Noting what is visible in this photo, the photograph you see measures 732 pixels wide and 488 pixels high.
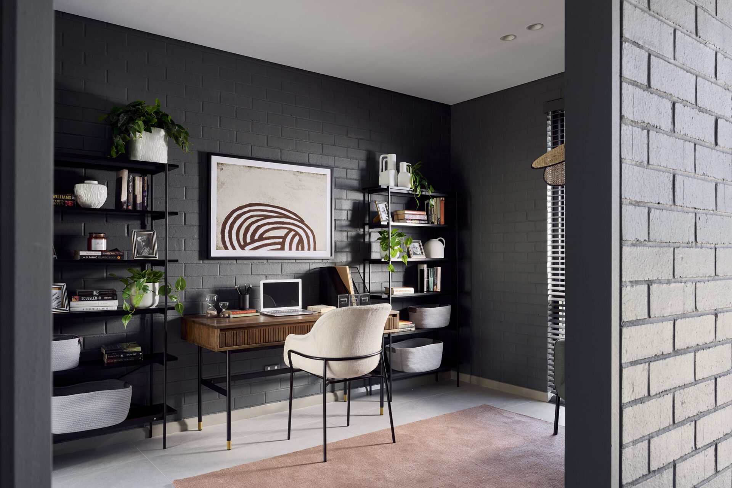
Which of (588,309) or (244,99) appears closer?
(588,309)

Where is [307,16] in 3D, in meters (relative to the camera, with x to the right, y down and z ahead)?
(-0.37, -1.44, 3.36)

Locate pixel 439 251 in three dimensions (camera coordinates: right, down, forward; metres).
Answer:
(0.68, 0.07, 4.94)

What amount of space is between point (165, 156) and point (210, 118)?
1.90ft

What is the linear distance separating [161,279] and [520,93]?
11.1 ft

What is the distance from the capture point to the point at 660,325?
3.65 ft

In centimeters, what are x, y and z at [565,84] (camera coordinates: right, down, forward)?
(41, -33, 110)

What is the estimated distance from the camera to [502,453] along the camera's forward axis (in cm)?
327

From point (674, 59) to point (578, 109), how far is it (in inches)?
11.7

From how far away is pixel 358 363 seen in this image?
3.26 metres

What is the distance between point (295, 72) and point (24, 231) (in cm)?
401

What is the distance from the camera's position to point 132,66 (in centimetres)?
354

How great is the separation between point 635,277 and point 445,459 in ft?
8.04

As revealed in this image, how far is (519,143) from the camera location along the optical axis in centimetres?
474

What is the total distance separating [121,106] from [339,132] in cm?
174

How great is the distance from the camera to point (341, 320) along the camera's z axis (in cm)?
310

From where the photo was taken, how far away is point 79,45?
3332 mm

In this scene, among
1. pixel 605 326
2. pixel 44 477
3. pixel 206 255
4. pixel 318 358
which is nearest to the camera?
pixel 44 477

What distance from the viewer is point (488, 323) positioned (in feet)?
16.3

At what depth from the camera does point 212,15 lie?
334 cm

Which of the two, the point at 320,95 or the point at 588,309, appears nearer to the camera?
the point at 588,309

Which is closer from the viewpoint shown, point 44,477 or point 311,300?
point 44,477

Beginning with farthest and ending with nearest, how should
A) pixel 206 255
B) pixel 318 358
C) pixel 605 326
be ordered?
1. pixel 206 255
2. pixel 318 358
3. pixel 605 326
